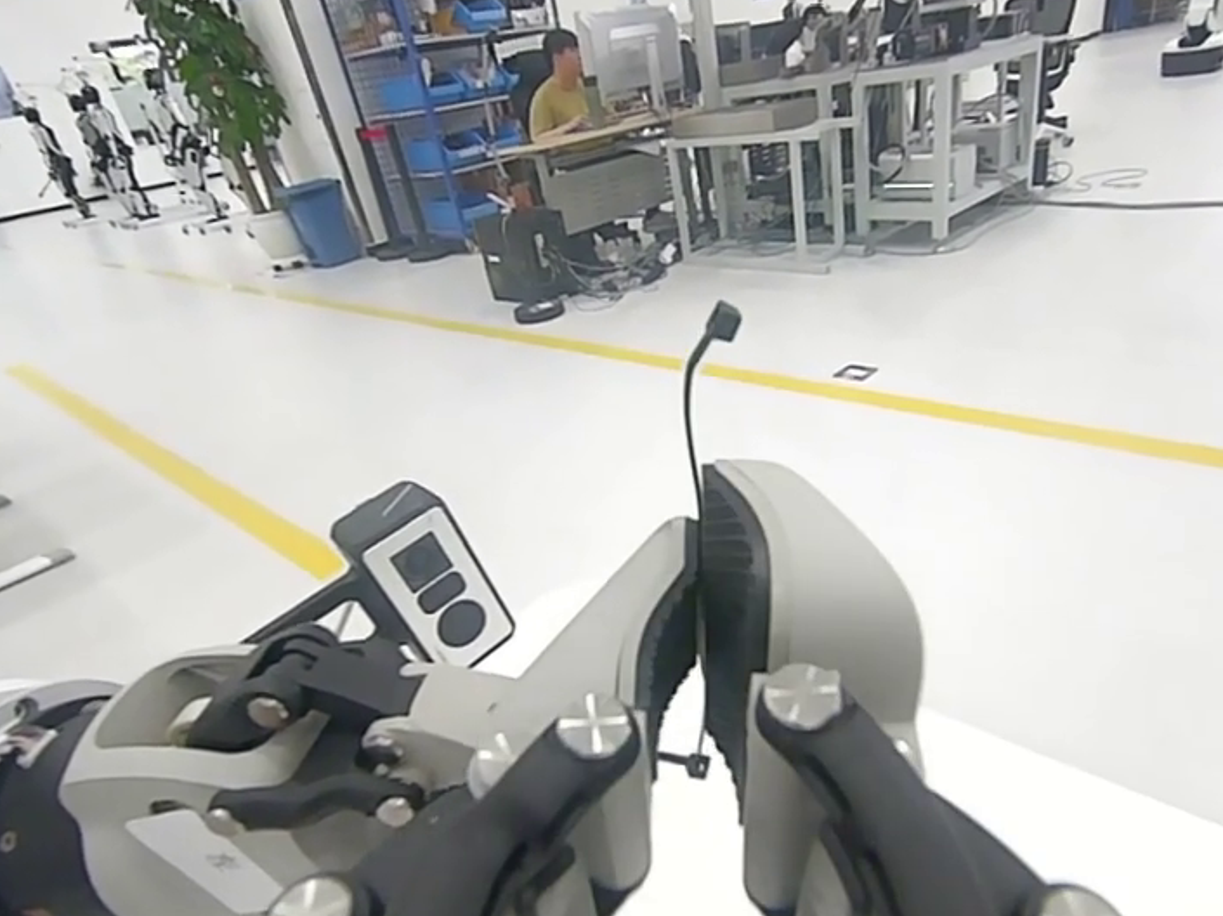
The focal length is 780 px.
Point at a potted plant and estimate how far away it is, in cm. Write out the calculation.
Pixel: (186, 7)
Endpoints: (186, 95), (261, 51)
Span in the image = sqrt((261 - 186)^2 + (95 - 51)^2) = 87 px
True span: about 54.1 cm
Distance = focal length * true span / span in the image = 780 * 54.1 / 87 = 485.0 cm
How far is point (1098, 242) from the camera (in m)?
3.539
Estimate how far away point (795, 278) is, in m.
3.702
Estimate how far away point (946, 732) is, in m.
0.500
